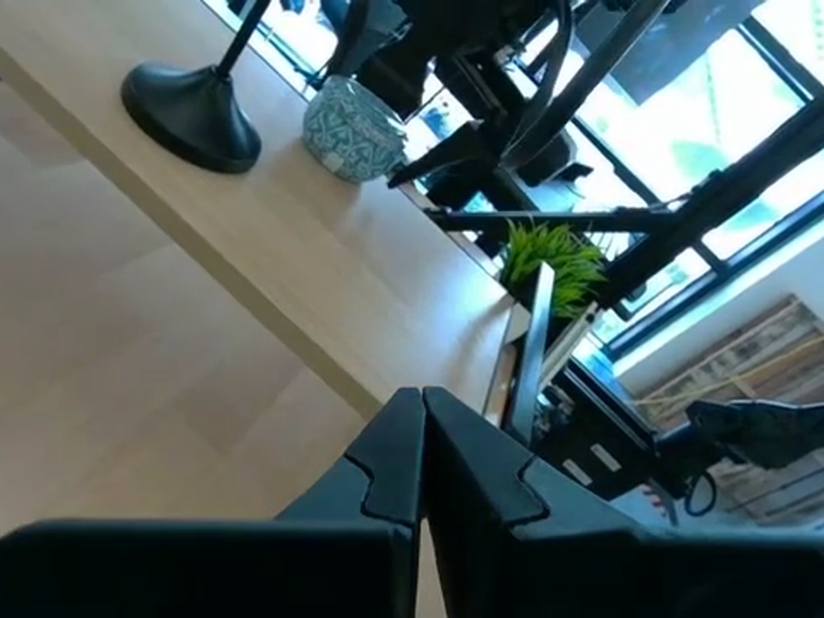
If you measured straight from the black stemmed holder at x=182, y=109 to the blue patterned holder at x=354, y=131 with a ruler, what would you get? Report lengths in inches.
Just about 4.4 in.
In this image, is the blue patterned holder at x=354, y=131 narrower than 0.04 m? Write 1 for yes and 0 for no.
0
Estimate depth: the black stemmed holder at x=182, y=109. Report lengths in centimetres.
24.7 cm.
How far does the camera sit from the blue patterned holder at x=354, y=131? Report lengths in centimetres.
Estimated at 32.7 cm.
